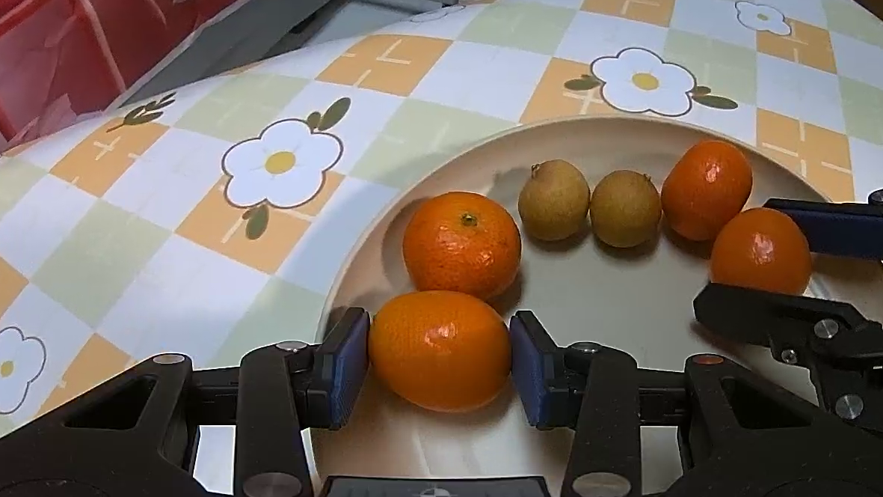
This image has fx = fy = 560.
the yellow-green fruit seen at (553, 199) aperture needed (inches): 0.9
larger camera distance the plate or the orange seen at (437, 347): plate
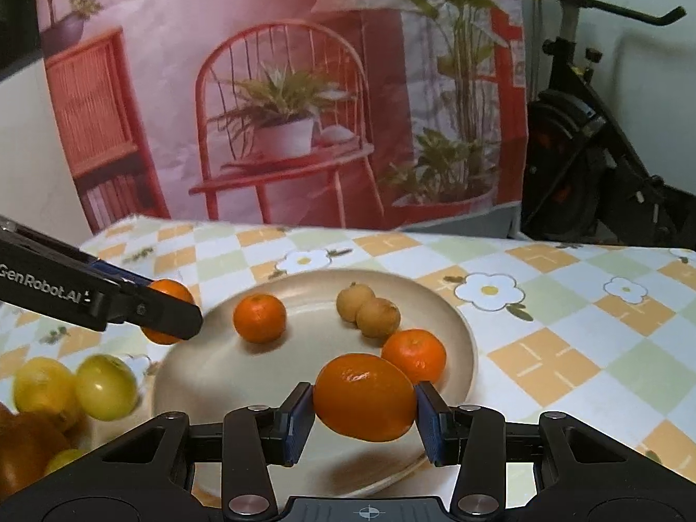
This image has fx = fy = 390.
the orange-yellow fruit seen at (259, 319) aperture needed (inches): 1.5
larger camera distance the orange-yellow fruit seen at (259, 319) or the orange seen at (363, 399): orange-yellow fruit
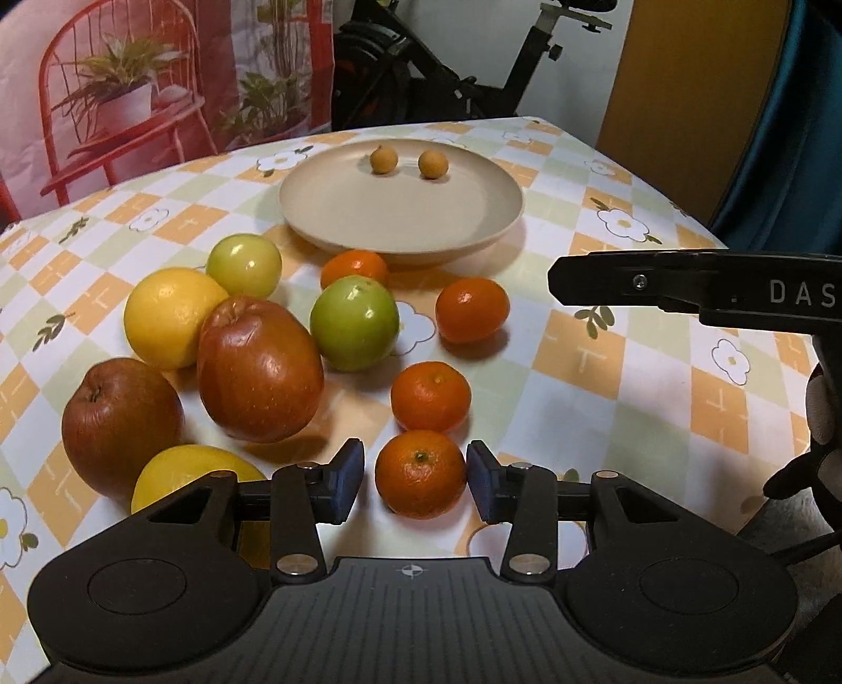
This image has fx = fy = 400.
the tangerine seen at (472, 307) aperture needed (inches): 1.6
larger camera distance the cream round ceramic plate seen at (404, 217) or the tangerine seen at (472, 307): cream round ceramic plate
